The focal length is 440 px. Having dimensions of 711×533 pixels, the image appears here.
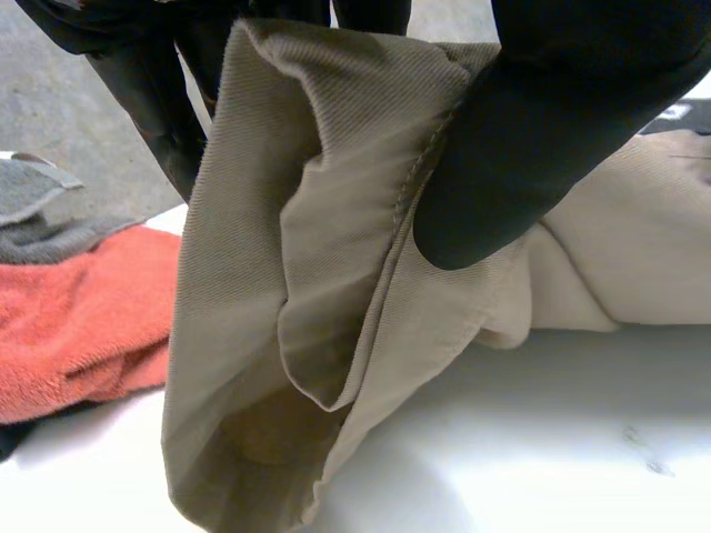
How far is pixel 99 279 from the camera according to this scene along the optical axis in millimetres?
310

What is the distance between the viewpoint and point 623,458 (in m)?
0.204

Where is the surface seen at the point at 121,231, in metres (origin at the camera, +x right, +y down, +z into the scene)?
(-0.209, -0.034, 0.386)

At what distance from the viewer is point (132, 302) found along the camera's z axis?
28.2cm

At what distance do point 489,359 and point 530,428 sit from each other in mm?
49

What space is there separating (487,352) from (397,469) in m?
0.093

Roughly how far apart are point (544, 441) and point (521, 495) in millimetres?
32

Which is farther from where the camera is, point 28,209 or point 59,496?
point 28,209

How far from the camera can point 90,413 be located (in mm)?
258

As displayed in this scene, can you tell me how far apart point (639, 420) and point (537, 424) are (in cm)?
5.0

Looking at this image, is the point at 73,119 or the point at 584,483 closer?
the point at 584,483

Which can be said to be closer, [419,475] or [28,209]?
[419,475]

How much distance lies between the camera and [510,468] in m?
0.208

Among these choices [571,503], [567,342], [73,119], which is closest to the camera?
[571,503]

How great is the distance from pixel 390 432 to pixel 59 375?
17.9 centimetres

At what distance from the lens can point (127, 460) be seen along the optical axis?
23.1 cm

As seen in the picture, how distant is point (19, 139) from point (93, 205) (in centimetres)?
11.4

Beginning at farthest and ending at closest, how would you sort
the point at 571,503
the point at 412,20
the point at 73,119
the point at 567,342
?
the point at 412,20 → the point at 73,119 → the point at 567,342 → the point at 571,503

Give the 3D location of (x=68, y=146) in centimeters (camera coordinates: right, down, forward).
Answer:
(-38.4, -16.6, 57.6)

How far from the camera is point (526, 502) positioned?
195mm

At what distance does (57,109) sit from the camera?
0.558 metres

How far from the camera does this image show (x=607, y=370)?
0.803 feet

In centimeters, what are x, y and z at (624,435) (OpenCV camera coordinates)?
(13.2, 8.2, 21.3)
